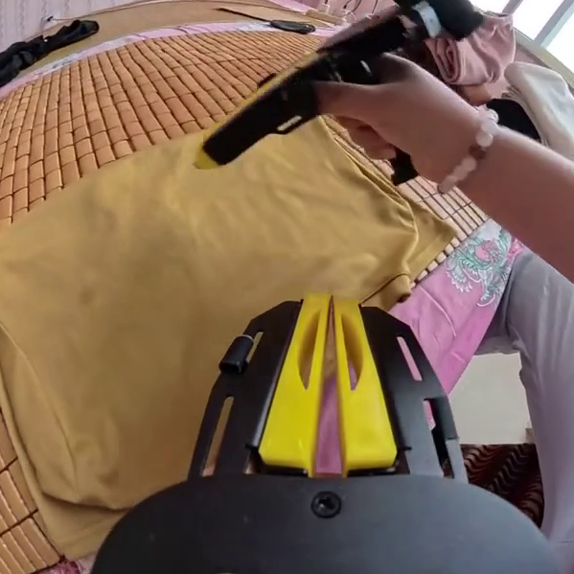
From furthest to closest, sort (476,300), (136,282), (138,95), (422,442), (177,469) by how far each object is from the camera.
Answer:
(138,95)
(476,300)
(136,282)
(177,469)
(422,442)

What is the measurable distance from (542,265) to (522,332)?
12.1 centimetres

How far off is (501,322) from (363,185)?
352 mm

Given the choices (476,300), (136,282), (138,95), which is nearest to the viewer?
(136,282)

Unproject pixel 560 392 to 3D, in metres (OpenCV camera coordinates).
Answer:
(0.342, 0.138, 0.211)

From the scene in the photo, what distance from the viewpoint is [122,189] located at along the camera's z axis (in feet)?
0.93

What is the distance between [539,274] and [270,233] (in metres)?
0.43

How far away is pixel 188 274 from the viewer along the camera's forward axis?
0.25 metres

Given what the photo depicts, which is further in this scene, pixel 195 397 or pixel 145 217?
pixel 145 217

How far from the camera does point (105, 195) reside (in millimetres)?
276

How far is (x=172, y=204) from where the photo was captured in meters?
0.29

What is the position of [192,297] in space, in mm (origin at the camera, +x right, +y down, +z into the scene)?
(-86, 9, 241)

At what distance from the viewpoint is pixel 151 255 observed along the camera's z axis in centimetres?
25.3

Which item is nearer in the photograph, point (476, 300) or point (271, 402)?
point (271, 402)

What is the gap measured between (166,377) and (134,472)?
0.08 m

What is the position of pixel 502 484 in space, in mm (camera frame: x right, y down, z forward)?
(322, 316, 262)

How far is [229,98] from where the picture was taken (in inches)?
16.59

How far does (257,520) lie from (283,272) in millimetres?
234

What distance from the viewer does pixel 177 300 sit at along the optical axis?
0.780 ft

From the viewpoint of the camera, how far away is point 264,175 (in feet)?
1.08

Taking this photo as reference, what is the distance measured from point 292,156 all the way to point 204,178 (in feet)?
0.42

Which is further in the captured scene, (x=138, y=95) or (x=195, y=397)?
(x=138, y=95)

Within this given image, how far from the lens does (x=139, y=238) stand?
0.26 m
